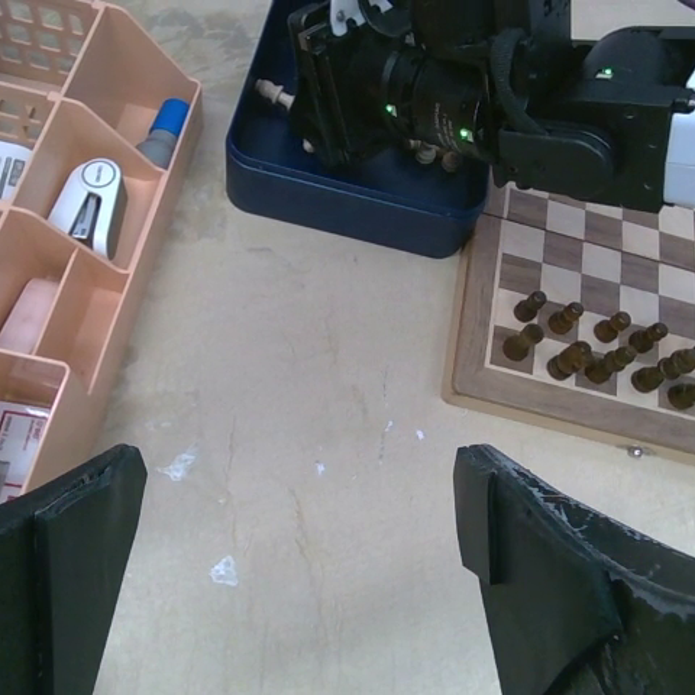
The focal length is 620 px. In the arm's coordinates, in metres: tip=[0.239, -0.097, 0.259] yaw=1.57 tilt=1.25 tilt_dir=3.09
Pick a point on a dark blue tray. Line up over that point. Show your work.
Dark blue tray: pixel (404, 206)
Going straight down, the gripper lands at: (264, 560)
Gap right in the picture ~ 0.082 m
Gap up in the picture ~ 0.223 m
Picture right, in the arm's axes = (cos(yaw), sin(yaw)) = (cos(1.57), sin(1.57)) = (0.001, 1.000)
Picture up, in the arm's axes = (-sin(yaw), cos(yaw)) = (-1.000, 0.001)
Move = gap right * picture right + gap up * picture up = 0.082 * (0.001, 1.000) + 0.223 * (-1.000, 0.001) = (-0.223, 0.082) m
New position = tip + move = (0.239, -0.097) + (-0.223, 0.082) = (0.016, -0.015) m
Length of the move = sqrt((-0.223)**2 + 0.082**2) = 0.238 m
Lined up before the move (within 0.02 m)? 0.238 >= 0.02, so no
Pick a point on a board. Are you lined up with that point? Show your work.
Board: pixel (689, 268)
Going straight down, the gripper lands at: (264, 560)
Gap right in the picture ~ 0.313 m
Gap up in the picture ~ 0.212 m
Picture right, in the arm's axes = (cos(yaw), sin(yaw)) = (cos(1.57), sin(1.57)) = (0.001, 1.000)
Picture up, in the arm's axes = (-sin(yaw), cos(yaw)) = (-1.000, 0.001)
Move = gap right * picture right + gap up * picture up = 0.313 * (0.001, 1.000) + 0.212 * (-1.000, 0.001) = (-0.212, 0.313) m
New position = tip + move = (0.239, -0.097) + (-0.212, 0.313) = (0.027, 0.216) m
Length of the move = sqrt((-0.212)**2 + 0.313**2) = 0.378 m
Lined up (within 0.02 m)? 0.378 >= 0.02, so no
